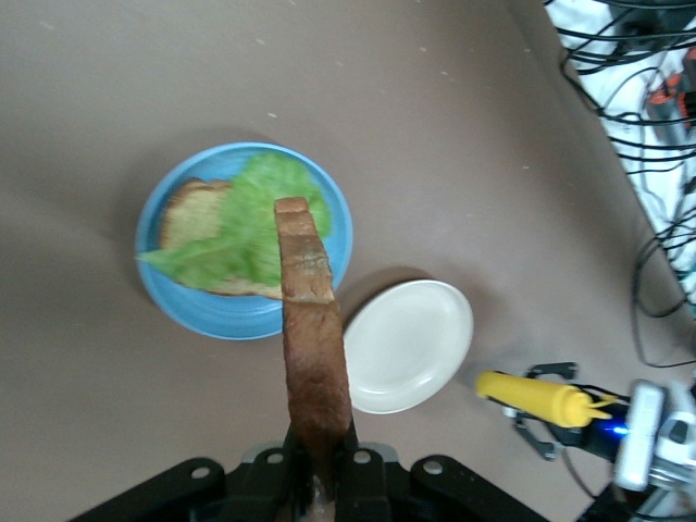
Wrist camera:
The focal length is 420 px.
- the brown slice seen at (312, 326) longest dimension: 10.1 centimeters.
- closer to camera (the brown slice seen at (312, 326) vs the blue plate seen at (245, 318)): The brown slice.
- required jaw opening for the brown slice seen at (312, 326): 1.7 centimeters.
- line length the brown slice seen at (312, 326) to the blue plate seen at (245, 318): 33.9 centimeters.
